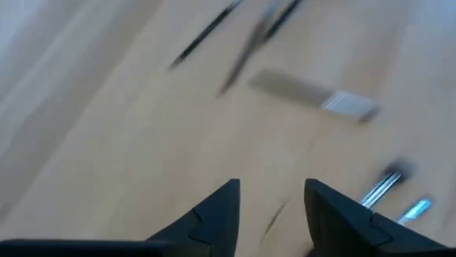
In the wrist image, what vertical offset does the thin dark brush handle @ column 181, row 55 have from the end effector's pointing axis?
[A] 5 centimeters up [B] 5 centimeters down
[A] 5 centimeters up
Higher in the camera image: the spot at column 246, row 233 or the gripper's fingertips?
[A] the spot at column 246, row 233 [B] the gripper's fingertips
[B] the gripper's fingertips
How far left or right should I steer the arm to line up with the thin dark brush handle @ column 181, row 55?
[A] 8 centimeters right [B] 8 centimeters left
[B] 8 centimeters left
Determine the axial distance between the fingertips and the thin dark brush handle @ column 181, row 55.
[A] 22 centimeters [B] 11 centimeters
[A] 22 centimeters
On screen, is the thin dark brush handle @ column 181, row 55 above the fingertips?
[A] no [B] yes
[B] yes
